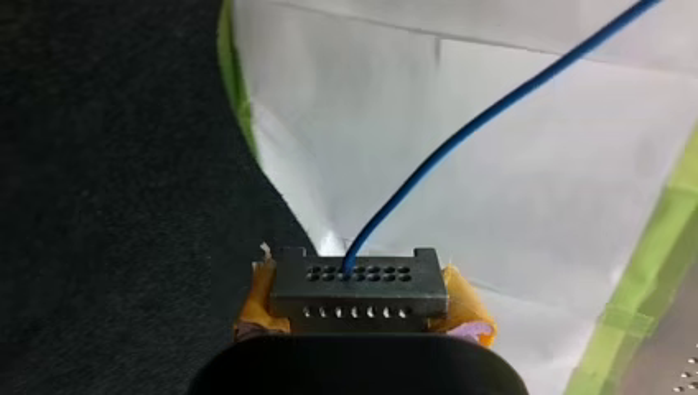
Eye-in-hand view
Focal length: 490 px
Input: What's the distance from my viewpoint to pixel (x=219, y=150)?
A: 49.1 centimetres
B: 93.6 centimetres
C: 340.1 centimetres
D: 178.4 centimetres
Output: A
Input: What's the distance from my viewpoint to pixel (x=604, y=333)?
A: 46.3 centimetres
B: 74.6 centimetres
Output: A
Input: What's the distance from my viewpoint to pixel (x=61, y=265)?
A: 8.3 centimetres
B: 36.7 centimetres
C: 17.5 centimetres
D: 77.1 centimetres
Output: B
